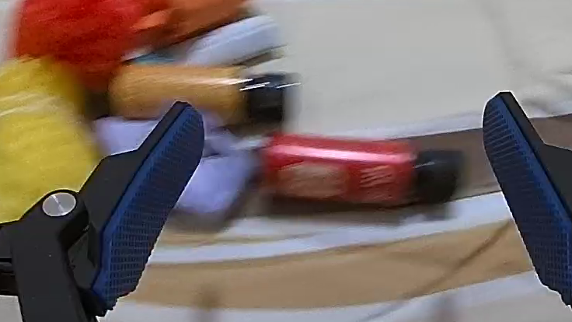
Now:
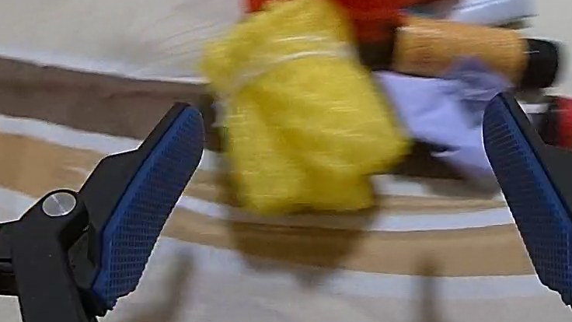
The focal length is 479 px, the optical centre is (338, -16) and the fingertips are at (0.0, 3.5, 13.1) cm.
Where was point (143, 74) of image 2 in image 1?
out of view
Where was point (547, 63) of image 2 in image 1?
[270, 97]
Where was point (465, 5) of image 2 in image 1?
[202, 45]
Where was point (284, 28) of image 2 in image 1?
[2, 90]
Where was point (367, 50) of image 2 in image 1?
[94, 100]
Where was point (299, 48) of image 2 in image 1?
[7, 107]
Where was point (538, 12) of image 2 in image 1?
[288, 42]
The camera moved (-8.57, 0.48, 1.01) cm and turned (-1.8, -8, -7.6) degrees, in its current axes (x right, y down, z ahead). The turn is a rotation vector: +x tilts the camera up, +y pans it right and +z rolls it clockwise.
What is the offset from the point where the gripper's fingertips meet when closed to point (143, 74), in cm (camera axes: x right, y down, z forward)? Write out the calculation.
Match in image 1: out of view, so can't triangulate
Depth ≈ 18.0 cm
Right of the camera ≈ -7.9 cm
Down from the camera ≈ 3.6 cm
Offset = (right, down, depth) − fingertips = (-7.9, 3.6, 18.0) − (0.0, 3.5, 13.1) = (-7.9, 0.1, 4.9) cm
Between the fingers? no
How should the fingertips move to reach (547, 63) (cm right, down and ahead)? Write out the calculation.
Match in image 1: (270, 97)
Lens distortion: too large to triangulate
Depth ≈ 17.0 cm
Right of the camera ≈ 8.1 cm
Down from the camera ≈ 3.0 cm
Offset = (right, down, depth) − fingertips = (8.1, 3.0, 17.0) − (0.0, 3.5, 13.1) = (8.1, -0.5, 3.9) cm
Between the fingers? no
